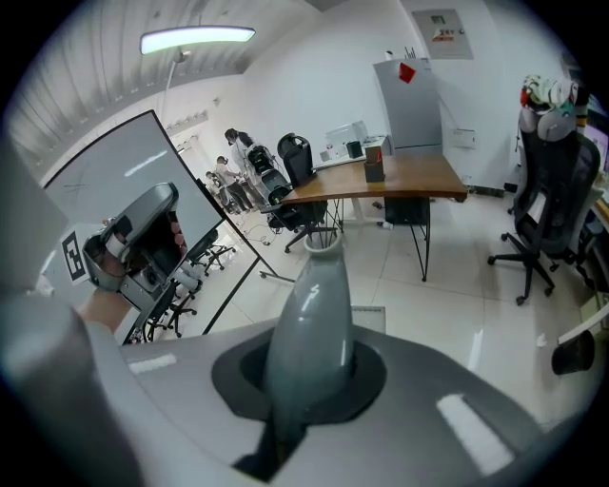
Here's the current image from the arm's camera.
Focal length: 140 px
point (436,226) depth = 45 in
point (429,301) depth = 30 in
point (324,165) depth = 47 in
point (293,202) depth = 36 in
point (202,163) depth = 147 in
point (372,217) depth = 63 in
